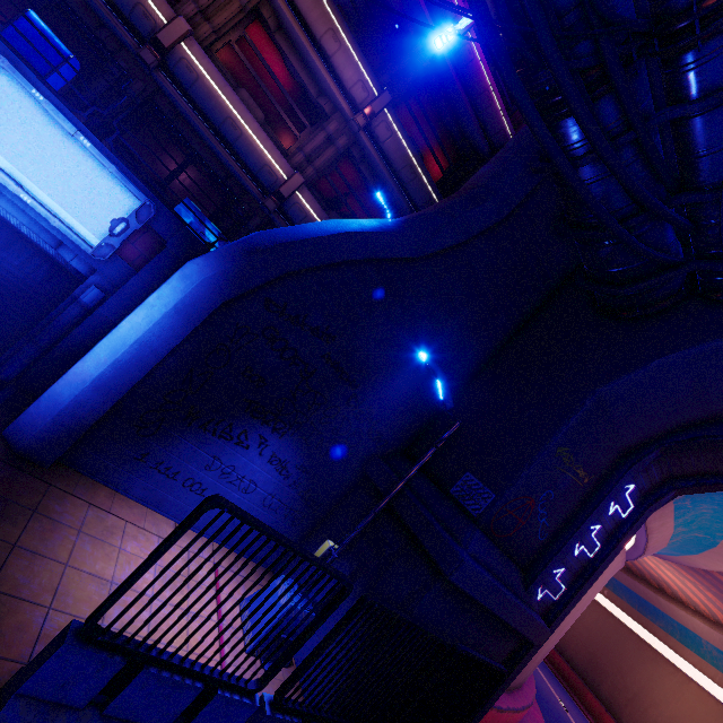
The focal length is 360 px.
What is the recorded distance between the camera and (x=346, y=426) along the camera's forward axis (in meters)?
8.88

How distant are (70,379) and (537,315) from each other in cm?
1085

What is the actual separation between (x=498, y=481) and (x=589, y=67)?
724 centimetres

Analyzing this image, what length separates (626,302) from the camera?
26.6 feet

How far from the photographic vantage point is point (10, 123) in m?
6.10

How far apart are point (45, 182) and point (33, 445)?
15.3 ft

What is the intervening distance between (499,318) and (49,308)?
10788mm

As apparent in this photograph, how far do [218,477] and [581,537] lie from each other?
8541 millimetres

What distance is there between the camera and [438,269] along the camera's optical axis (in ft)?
28.5

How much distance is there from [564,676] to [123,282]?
46523 millimetres

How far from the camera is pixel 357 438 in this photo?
9.12m

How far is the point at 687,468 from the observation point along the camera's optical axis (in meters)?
9.34

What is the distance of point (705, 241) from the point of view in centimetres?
673

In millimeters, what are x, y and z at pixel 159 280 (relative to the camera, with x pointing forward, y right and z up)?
(7785, -4343, 1739)

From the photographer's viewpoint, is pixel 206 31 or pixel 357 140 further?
pixel 357 140

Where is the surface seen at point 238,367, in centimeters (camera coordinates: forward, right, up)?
(740, -251, -13)

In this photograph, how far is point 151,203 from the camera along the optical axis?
277 inches

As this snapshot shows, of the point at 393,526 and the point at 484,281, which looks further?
the point at 484,281

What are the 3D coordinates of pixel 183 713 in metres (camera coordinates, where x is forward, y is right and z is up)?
(4.17, -2.05, -4.06)

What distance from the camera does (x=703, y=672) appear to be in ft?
86.3

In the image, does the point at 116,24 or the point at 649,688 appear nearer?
the point at 116,24

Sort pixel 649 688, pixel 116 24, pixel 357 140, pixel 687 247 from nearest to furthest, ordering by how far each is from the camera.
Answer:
pixel 687 247, pixel 116 24, pixel 357 140, pixel 649 688

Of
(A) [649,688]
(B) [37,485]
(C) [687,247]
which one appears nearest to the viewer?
(B) [37,485]
